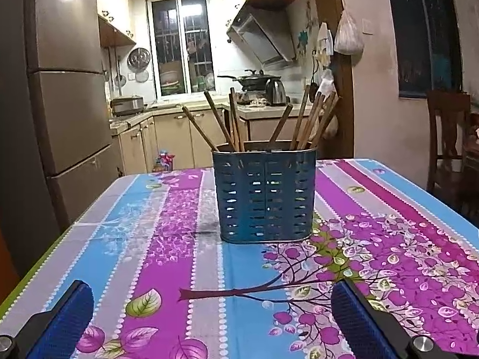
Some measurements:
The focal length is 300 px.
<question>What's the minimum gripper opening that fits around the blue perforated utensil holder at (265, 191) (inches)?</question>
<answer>Maybe 5.7in.</answer>
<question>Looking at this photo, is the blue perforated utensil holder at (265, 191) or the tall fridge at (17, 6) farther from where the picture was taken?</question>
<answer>The tall fridge, I'd say.</answer>
